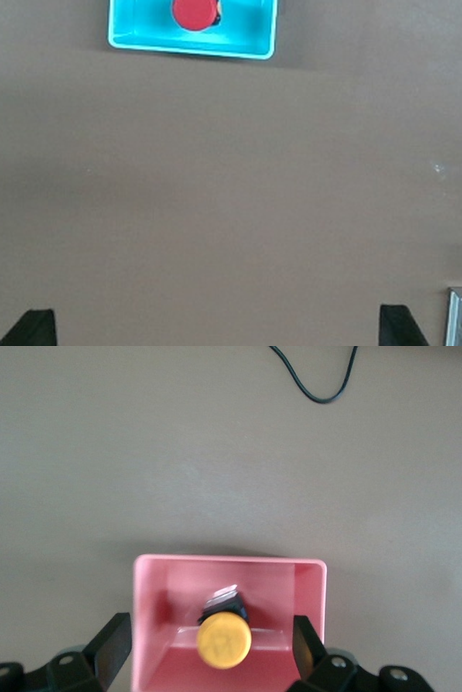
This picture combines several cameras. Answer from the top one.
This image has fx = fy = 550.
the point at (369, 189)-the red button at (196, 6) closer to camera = The red button at (196, 6)
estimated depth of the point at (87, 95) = 21.7 in
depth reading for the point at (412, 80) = 21.5 in
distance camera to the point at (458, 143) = 22.1 in
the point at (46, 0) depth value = 20.8 in
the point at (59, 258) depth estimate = 23.3 in
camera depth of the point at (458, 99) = 21.7 in
